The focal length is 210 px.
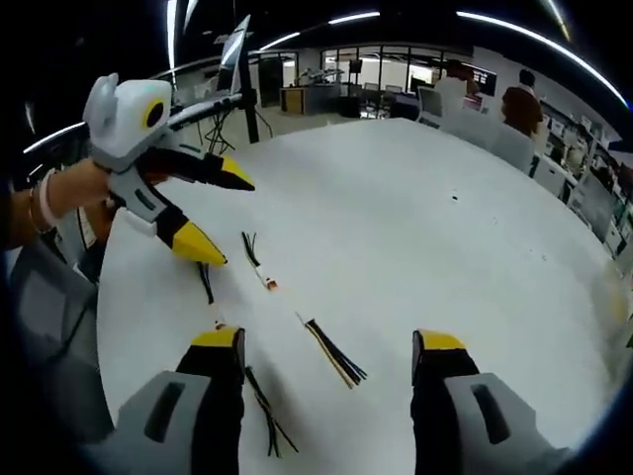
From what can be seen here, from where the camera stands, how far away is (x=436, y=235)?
0.250 metres

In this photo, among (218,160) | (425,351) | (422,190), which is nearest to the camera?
(425,351)

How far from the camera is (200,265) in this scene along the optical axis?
8.57 inches

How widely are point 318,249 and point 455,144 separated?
2.314ft

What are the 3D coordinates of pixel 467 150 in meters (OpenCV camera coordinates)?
(0.511, -0.321, 0.561)

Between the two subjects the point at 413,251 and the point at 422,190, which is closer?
the point at 413,251

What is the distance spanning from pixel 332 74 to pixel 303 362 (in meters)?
6.191

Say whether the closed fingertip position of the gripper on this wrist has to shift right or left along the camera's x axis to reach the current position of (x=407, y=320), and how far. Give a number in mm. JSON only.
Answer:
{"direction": "right", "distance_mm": 66}

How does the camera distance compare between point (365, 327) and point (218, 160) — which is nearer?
point (365, 327)

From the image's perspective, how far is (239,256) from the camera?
0.229 metres

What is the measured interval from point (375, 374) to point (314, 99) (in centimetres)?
543.8

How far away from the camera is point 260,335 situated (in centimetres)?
16.3

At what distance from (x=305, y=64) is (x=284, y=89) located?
3.907ft

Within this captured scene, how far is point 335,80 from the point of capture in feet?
14.425

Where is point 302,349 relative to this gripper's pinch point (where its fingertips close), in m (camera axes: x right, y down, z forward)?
(-0.029, 0.034, 0.027)

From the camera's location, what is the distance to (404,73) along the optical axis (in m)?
3.965

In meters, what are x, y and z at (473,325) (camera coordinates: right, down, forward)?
(0.150, 0.084, 0.157)

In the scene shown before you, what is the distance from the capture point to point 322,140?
1.743ft

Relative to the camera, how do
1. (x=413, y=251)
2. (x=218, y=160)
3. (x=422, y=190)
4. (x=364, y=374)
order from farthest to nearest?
(x=422, y=190) > (x=413, y=251) > (x=218, y=160) > (x=364, y=374)

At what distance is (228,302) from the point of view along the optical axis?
18.6cm

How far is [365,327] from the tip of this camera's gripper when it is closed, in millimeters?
52

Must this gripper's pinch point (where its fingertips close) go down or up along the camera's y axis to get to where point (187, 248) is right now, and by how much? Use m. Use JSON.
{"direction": "up", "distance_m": 0.049}

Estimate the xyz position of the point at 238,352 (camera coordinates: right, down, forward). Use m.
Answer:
(-0.042, 0.055, 0.086)

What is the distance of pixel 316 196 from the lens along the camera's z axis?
1.035ft

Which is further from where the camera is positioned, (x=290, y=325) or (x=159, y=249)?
(x=159, y=249)

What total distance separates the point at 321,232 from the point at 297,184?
12.8 cm
